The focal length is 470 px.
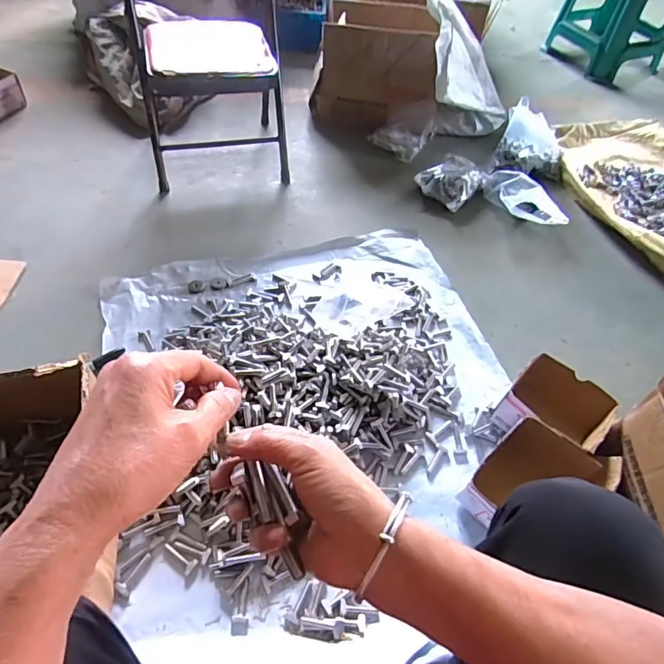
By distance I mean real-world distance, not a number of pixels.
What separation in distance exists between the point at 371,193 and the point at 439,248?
241 mm

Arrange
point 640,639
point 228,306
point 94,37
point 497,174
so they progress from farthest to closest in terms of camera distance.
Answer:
point 94,37
point 497,174
point 228,306
point 640,639

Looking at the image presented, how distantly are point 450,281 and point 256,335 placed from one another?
1.526 feet

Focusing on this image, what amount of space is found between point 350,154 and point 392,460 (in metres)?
0.918

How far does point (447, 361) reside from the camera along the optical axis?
89.3cm

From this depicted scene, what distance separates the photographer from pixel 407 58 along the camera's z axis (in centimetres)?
123.6

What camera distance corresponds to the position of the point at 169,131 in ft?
4.498

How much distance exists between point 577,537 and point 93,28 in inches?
67.36

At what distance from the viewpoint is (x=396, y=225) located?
1.156m

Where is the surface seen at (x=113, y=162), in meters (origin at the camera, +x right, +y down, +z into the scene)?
(-0.565, -0.439, 1.226)

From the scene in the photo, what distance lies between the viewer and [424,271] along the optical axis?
1052 mm

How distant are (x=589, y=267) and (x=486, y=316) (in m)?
0.289

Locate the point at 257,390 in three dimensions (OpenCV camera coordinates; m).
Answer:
(-0.117, 0.093, 0.746)

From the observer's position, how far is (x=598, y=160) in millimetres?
1359

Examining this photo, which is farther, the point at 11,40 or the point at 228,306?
the point at 11,40

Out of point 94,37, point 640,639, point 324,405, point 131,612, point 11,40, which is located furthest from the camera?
point 11,40

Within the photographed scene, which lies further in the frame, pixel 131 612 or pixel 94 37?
pixel 94 37

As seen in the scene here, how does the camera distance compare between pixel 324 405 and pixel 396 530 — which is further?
pixel 324 405

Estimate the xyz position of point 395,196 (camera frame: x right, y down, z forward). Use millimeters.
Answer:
(164, -347, 1221)

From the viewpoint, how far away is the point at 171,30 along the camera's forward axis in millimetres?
1147

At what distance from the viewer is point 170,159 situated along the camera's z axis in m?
1.286

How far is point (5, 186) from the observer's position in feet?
3.671

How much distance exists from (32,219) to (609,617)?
1.227 metres
